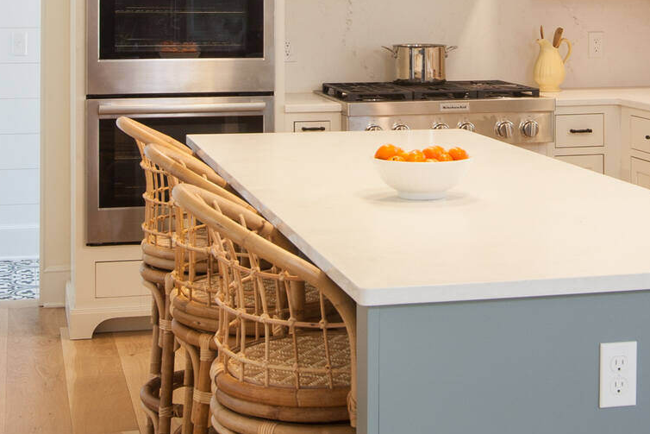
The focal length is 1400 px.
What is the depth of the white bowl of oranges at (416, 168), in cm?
315.8
